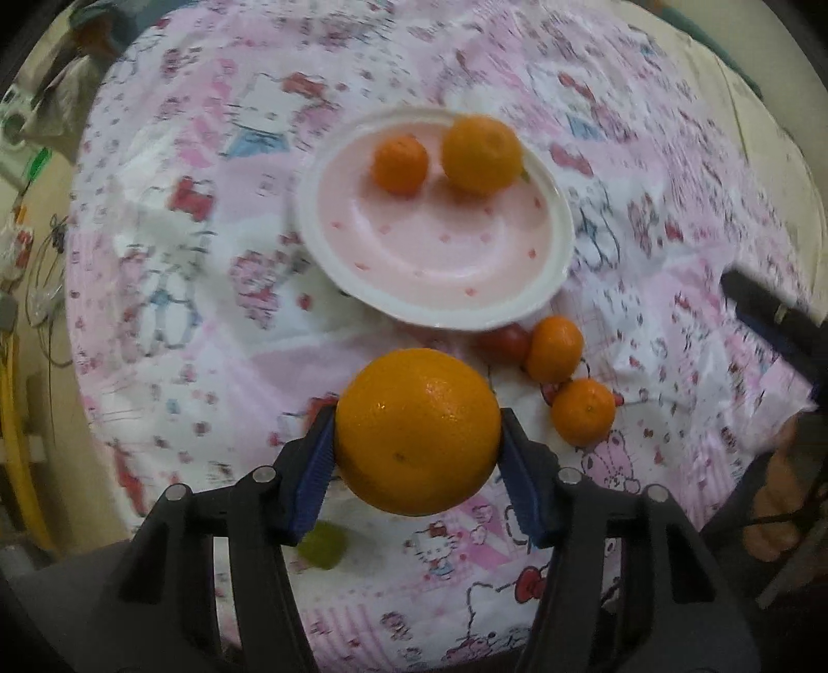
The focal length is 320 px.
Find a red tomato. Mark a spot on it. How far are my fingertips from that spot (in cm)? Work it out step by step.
Where the fingertips would meet: pixel (415, 415), depth ≈ 13.1 cm
Red tomato: pixel (510, 341), depth ≈ 18.7 cm
Forward = object depth - fingertip depth = 18.7 - 13.1 = 5.6 cm
Right of the fingertips ≈ 5.7 cm
Down from the fingertips ≈ -2.9 cm
Total distance = √(forward² + right² + down²) = √(5.6² + 5.7² + (-2.9)²) = 8.5 cm
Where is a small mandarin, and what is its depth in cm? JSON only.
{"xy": [399, 163], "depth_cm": 19.6}
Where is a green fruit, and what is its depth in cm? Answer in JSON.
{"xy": [324, 543], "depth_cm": 13.8}
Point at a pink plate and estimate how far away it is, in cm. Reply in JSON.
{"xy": [440, 243], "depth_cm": 21.8}
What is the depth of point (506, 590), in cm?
14.9
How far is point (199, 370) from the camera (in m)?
0.16
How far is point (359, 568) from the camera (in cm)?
15.2
